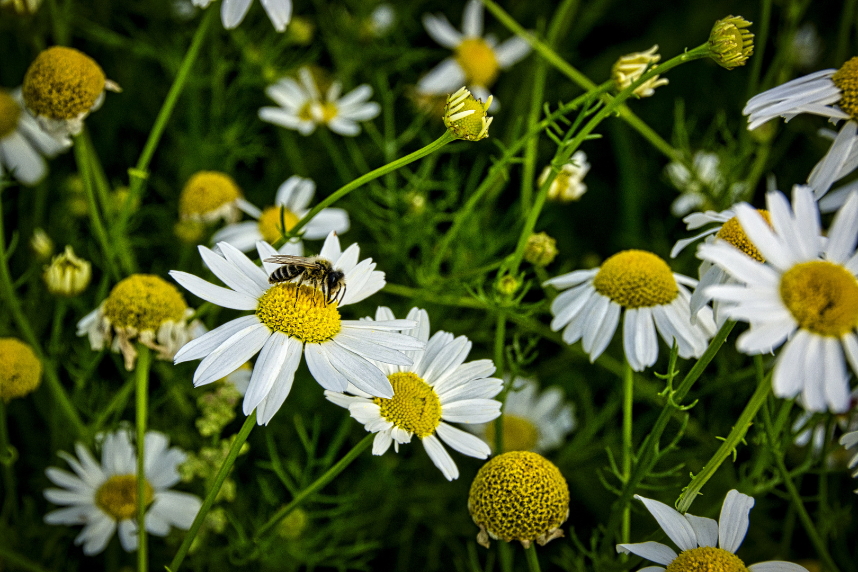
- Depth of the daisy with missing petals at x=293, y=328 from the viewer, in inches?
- 5.5 in
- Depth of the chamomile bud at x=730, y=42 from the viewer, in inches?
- 5.6 in
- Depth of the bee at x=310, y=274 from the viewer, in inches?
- 5.7 in
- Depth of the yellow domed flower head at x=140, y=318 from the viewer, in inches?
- 6.1 in
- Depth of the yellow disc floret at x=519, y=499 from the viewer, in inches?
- 5.5 in
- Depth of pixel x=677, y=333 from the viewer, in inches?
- 6.4 in
